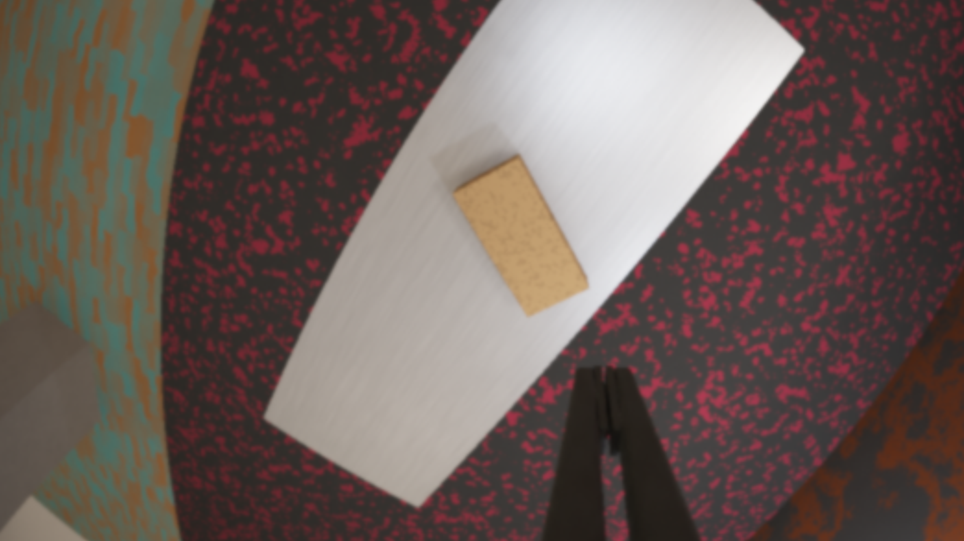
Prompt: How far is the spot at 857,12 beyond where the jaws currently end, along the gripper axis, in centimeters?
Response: 33.1 cm

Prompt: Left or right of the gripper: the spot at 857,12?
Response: right

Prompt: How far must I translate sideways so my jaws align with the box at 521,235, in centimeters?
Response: 4.4 cm to the left

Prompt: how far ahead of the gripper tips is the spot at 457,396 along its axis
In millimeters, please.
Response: 314 mm

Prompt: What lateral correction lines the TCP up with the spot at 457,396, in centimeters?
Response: 11.9 cm to the left

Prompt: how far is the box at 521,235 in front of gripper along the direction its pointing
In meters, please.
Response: 0.292 m

